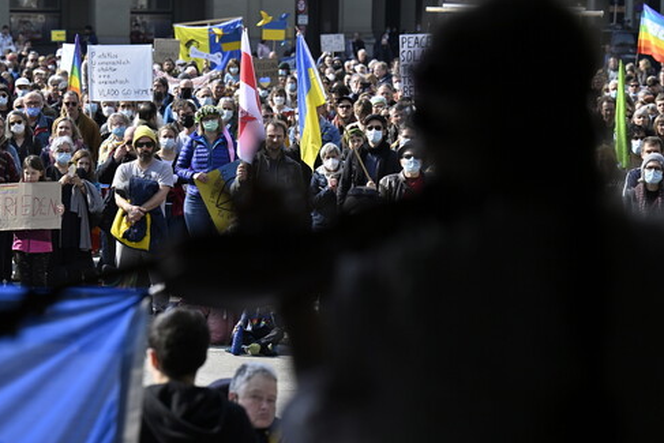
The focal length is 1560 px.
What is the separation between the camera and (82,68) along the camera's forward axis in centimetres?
2281

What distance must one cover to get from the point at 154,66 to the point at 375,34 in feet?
103

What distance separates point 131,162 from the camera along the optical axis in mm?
12115

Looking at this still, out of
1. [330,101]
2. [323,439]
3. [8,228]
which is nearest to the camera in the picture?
[323,439]

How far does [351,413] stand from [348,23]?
175 ft

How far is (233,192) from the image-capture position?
7.01 feet

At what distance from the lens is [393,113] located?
16543 millimetres

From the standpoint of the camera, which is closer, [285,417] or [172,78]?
[285,417]

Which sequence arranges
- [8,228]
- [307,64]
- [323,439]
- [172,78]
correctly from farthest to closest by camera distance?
1. [172,78]
2. [307,64]
3. [8,228]
4. [323,439]

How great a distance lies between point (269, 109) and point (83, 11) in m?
36.2

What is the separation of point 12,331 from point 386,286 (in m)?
0.49

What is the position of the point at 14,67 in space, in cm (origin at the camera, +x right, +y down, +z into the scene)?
(-630, -306, 3097)

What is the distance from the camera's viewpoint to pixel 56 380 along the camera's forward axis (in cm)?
439

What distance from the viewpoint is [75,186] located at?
11.9 meters

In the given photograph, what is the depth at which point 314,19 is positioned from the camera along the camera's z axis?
5824cm

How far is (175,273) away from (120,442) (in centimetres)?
239

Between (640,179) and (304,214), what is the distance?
1010cm

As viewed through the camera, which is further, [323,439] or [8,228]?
[8,228]

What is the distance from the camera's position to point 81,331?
444cm

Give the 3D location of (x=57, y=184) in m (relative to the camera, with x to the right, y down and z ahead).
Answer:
(-2.06, -0.28, 11.72)

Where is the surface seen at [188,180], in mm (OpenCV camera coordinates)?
(-1137, -325, 12387)

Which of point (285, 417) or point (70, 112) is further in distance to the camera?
point (70, 112)

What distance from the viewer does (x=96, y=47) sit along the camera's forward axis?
1965 centimetres
